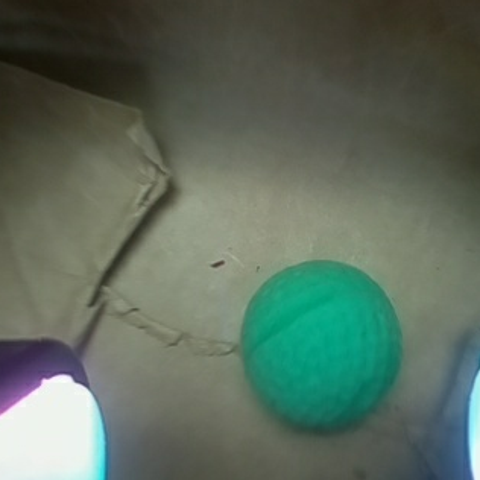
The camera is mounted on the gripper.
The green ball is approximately forty-five millimetres in width.
